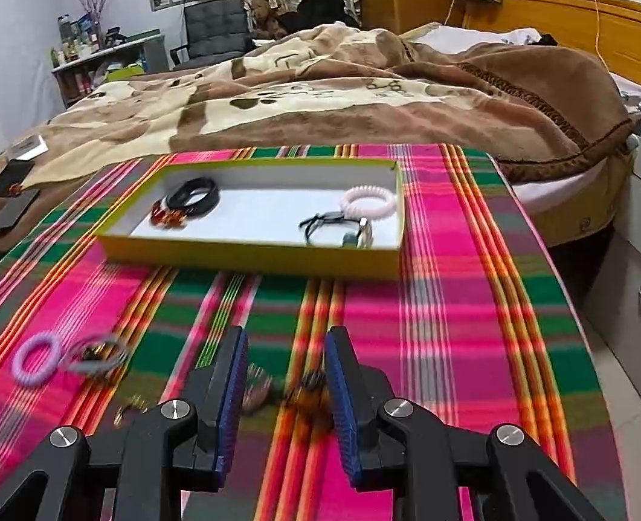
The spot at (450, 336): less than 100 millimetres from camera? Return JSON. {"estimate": false}
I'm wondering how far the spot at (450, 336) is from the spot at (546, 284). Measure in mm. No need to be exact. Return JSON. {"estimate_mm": 106}
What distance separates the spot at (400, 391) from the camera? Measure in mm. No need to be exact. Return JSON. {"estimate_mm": 210}
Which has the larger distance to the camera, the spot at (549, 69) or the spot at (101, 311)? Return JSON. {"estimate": "spot at (549, 69)"}
